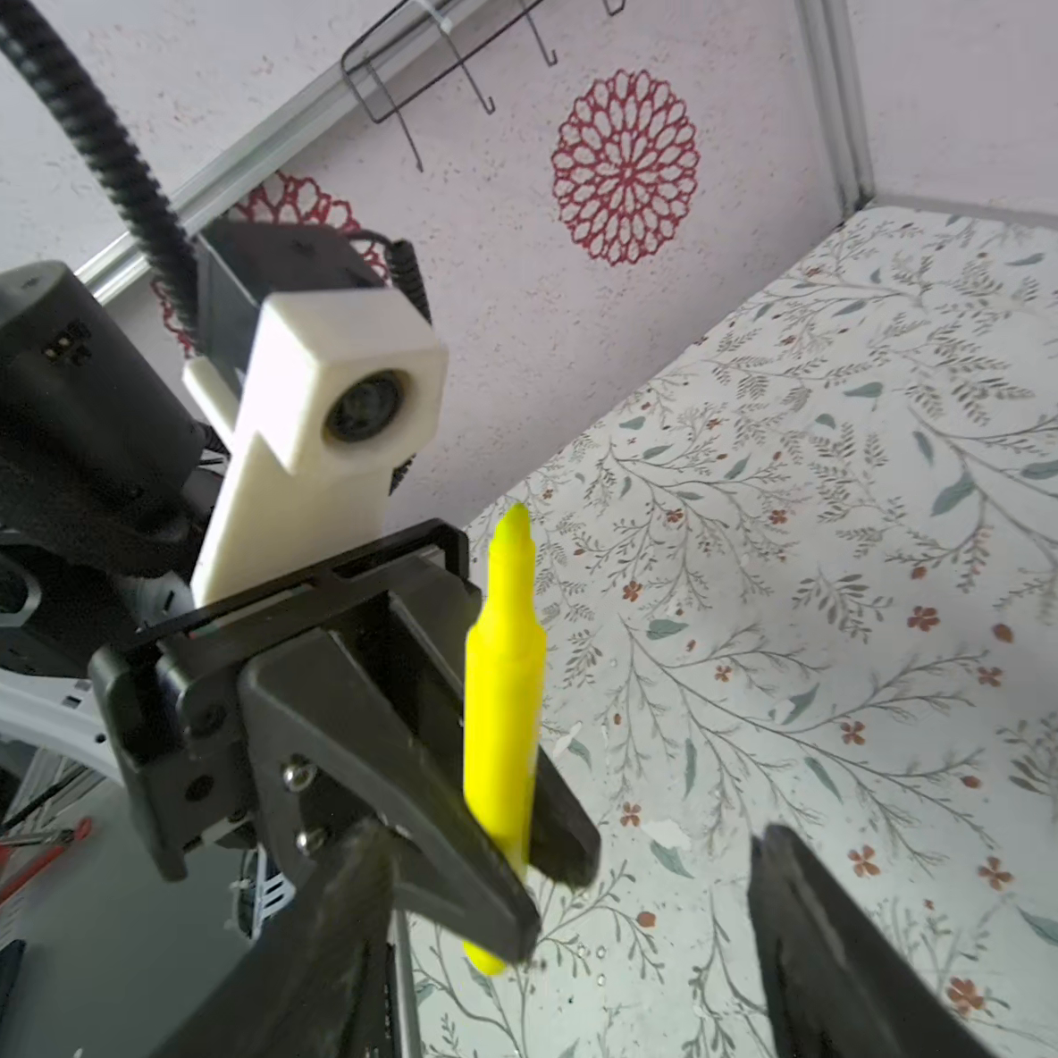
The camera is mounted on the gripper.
How wide is the yellow pen where the fingers would close on it, in mm?
14 millimeters
what length is the yellow pen
[mm]
65 millimeters
Distance of the yellow pen from the lens, in mm?
105 millimeters
